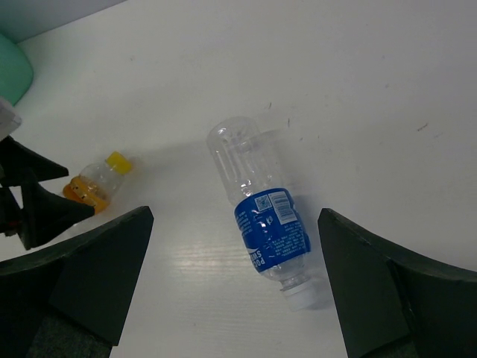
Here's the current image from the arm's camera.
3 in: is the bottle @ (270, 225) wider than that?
no
